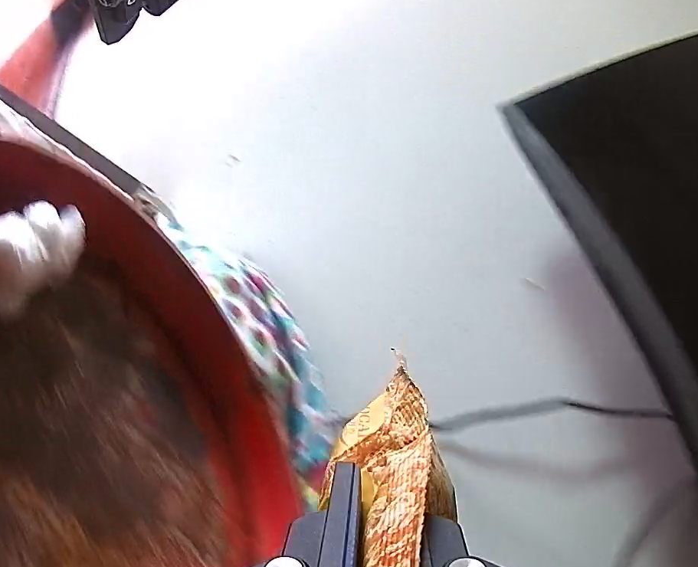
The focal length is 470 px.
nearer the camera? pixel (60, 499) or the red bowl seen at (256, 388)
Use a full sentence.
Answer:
Weighing pixel (60, 499) against the red bowl seen at (256, 388) for camera distance, the nearer is pixel (60, 499).
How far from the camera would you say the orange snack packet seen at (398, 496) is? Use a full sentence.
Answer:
From the lens, the orange snack packet seen at (398, 496) is about 0.093m away.
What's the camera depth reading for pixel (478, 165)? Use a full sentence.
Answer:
The estimated depth of pixel (478, 165) from the camera is 0.464m.
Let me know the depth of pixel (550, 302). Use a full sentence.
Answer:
The camera's distance to pixel (550, 302) comes out to 0.385m.
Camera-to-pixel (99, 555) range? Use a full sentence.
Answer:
Judging by eye, pixel (99, 555) is 0.148m from the camera.
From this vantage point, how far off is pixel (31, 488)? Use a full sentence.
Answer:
From the lens, pixel (31, 488) is about 0.138m away.
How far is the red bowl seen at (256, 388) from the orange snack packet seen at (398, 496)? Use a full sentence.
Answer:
The estimated distance from the orange snack packet seen at (398, 496) to the red bowl seen at (256, 388) is 0.210m.
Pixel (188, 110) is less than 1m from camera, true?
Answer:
yes
